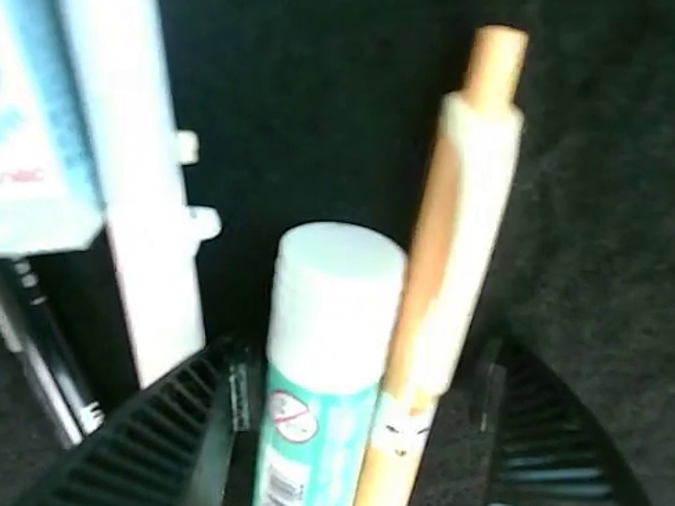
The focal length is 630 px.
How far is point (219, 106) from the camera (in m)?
0.118
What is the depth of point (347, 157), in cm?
12.2
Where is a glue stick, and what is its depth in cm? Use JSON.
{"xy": [327, 304], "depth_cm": 11.6}
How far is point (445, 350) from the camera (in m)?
0.131
